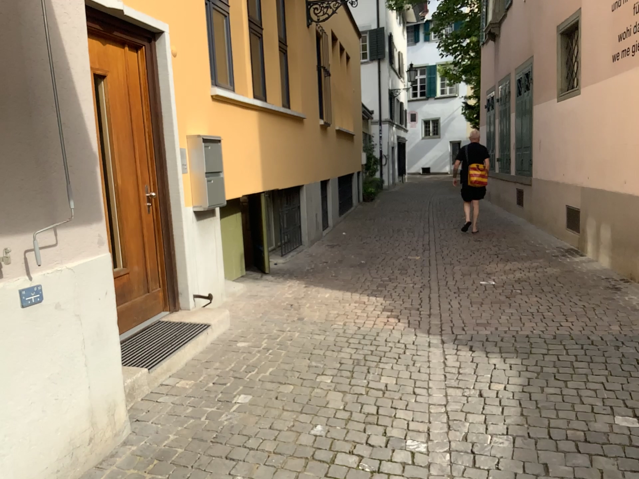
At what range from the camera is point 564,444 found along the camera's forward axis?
2.68 meters

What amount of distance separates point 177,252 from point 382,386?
2136mm

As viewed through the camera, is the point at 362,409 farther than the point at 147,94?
No

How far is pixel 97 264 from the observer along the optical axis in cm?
257

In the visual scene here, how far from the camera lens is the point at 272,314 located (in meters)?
4.91

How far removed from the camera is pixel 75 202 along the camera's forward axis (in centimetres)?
248

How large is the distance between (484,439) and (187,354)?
82.3 inches

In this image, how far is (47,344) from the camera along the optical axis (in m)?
2.31

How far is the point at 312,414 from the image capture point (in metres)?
3.10

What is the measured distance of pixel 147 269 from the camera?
430 centimetres

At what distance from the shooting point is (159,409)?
3.10 metres

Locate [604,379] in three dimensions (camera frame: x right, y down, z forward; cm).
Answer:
(184, 89, 339)

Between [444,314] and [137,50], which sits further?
[444,314]

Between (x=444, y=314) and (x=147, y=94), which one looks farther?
(x=444, y=314)

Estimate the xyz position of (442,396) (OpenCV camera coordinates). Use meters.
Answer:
(0.79, 0.97, 3.31)

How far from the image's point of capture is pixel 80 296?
8.15 ft

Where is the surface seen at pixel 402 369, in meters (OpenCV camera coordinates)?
(0.62, 0.91, 3.75)

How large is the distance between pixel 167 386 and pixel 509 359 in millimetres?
2370

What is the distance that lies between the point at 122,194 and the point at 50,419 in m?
2.05

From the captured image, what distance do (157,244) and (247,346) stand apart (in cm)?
115

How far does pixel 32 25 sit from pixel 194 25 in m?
2.86

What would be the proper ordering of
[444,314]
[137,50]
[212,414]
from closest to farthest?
[212,414]
[137,50]
[444,314]

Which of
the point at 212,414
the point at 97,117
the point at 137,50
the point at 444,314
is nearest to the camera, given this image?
the point at 212,414
